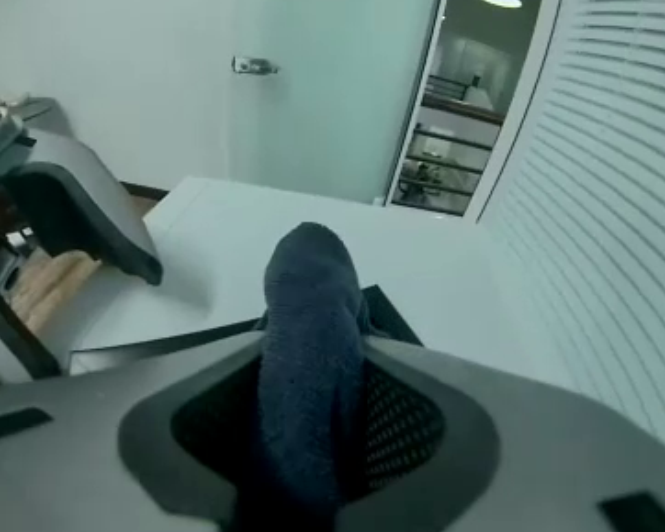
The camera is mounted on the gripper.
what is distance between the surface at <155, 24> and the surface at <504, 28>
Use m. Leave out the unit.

2.974

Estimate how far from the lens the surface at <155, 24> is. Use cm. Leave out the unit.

92.3

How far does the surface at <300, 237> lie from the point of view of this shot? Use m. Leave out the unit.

0.114

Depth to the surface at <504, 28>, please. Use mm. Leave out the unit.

1811

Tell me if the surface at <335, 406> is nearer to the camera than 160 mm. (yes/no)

yes

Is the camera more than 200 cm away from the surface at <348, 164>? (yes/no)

no

